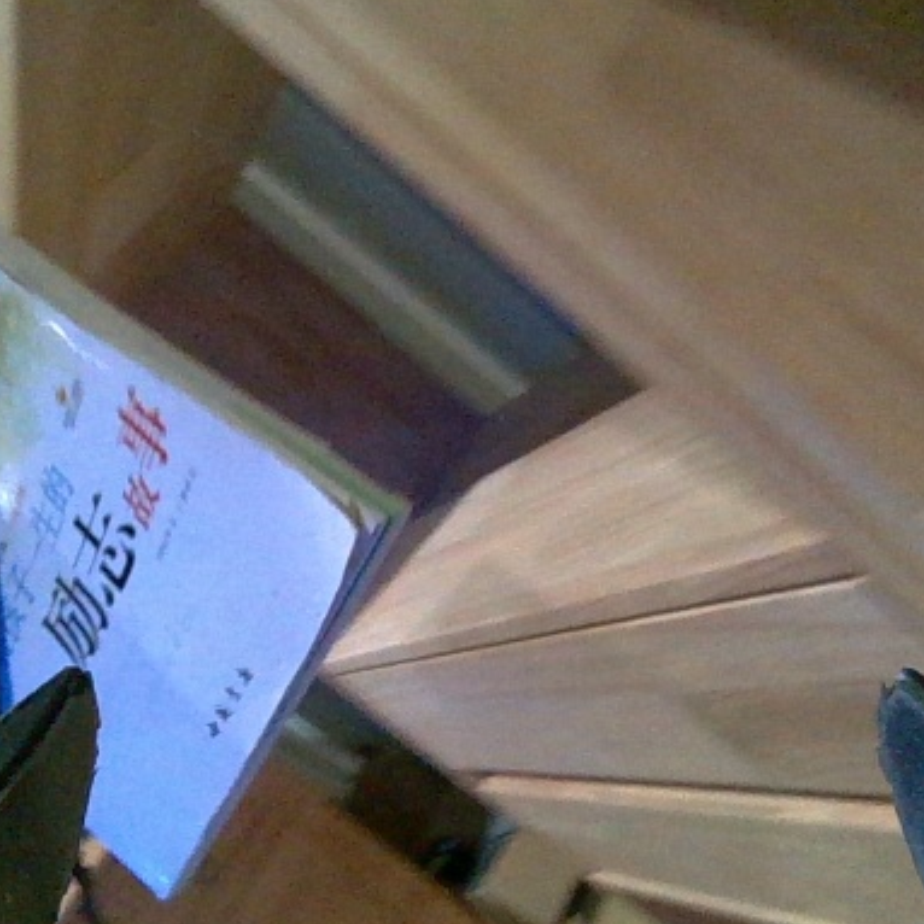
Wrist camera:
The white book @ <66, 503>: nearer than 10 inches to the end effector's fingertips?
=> Yes.
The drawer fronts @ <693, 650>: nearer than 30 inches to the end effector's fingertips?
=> Yes.
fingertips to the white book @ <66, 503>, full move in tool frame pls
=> Left by 3.5 inches / down by 1.9 inches / forward by 4.7 inches.
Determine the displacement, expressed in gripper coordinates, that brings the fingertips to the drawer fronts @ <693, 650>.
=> Right by 4.7 inches / down by 8.0 inches / forward by 10.0 inches.
